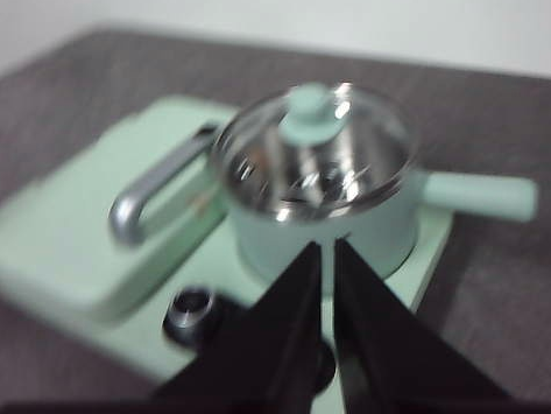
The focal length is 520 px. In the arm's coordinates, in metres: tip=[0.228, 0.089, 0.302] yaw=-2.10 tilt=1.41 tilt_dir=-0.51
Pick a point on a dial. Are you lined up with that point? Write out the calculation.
Dial: at (190, 311)
Spot straight below the gripper: below the picture
Gap right in the picture ≈ -0.123 m
Gap up in the picture ≈ 0.162 m
Picture right, in the arm's axes = (cos(yaw), sin(yaw)) = (cos(-2.10), sin(-2.10)) = (-0.505, -0.863)
Picture up, in the arm's axes = (-sin(yaw), cos(yaw)) = (0.863, -0.505)
Move = gap right * picture right + gap up * picture up = -0.123 * (-0.505, -0.863) + 0.162 * (0.863, -0.505) = (0.202, 0.024) m
Goal = tip + move = (0.228, 0.089) + (0.202, 0.024) = (0.430, 0.113) m
Length of the move = sqrt(0.202^2 + 0.024^2) = 0.203 m
Lined up (within 0.02 m)? 0.203 >= 0.02, so no
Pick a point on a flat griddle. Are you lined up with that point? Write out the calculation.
Flat griddle: at (83, 233)
Spot straight below the gripper: below the picture
Gap right in the picture ≈ -0.220 m
Gap up in the picture ≈ 0.233 m
Picture right, in the arm's axes = (cos(yaw), sin(yaw)) = (cos(-2.10), sin(-2.10)) = (-0.505, -0.863)
Picture up, in the arm's axes = (-sin(yaw), cos(yaw)) = (0.863, -0.505)
Move = gap right * picture right + gap up * picture up = -0.220 * (-0.505, -0.863) + 0.233 * (0.863, -0.505) = (0.312, 0.072) m
Goal = tip + move = (0.228, 0.089) + (0.312, 0.072) = (0.540, 0.161) m
Length of the move = sqrt(0.312^2 + 0.072^2) = 0.320 m
Lined up (within 0.02 m)? 0.320 >= 0.02, so no
